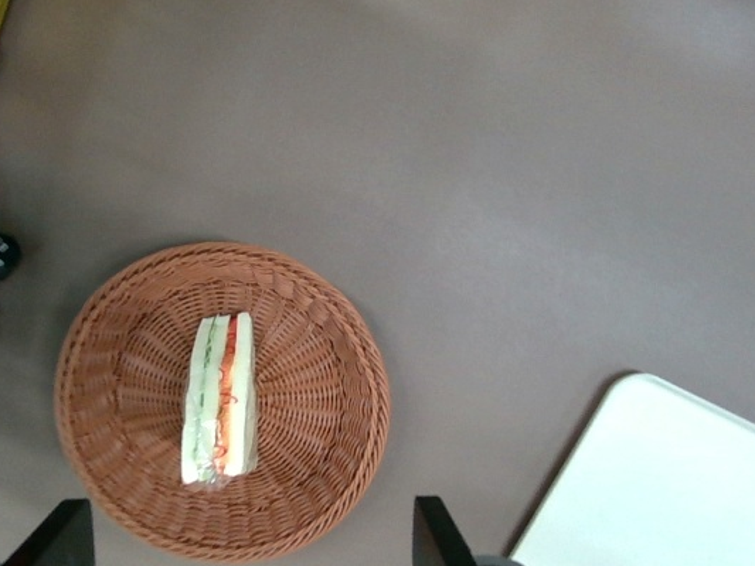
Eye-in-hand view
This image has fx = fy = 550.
gripper has to go right for the basket seen at (335, 459)?
yes
Would the hand remain short of the basket seen at (335, 459) following a 200 mm forward move along its axis?
yes
